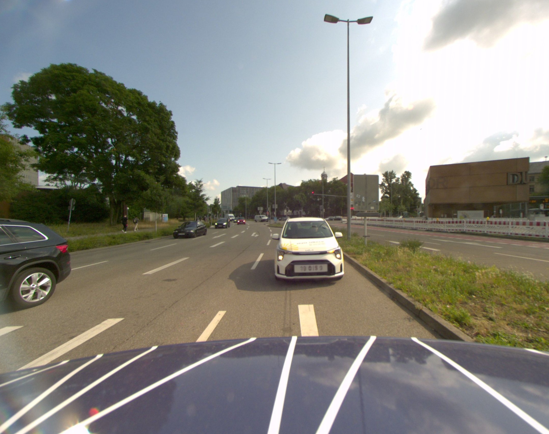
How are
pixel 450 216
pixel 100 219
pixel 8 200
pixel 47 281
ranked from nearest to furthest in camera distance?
pixel 47 281 < pixel 8 200 < pixel 450 216 < pixel 100 219

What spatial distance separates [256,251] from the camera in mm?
11476

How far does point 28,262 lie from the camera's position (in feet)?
15.0

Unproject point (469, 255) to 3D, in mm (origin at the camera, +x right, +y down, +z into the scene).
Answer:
(8027, 1590, 8832)

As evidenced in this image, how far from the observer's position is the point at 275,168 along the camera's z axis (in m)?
47.1

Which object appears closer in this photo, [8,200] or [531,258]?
[531,258]

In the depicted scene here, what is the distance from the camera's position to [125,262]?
10.0 meters

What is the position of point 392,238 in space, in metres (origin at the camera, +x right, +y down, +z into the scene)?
(8.61, 1.59, 16.15)

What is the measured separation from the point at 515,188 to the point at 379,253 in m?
26.2

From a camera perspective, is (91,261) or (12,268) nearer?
(12,268)

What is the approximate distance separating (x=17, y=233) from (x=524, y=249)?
17.1 m

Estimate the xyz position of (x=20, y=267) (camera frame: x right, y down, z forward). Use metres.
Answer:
(-4.36, 0.88, 4.46)

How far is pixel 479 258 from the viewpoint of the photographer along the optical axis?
8.31 meters

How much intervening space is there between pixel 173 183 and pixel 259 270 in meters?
30.4

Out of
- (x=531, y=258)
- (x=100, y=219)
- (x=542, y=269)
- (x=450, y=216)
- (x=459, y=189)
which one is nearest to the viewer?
(x=542, y=269)

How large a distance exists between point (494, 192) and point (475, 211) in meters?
2.69

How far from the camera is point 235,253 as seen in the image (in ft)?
36.4

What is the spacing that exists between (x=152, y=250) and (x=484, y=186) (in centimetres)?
3244

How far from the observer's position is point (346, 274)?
4.47 m

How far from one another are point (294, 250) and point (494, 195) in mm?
30231

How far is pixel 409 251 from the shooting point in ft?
27.2

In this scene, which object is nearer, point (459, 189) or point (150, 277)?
point (150, 277)

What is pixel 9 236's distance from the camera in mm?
4658
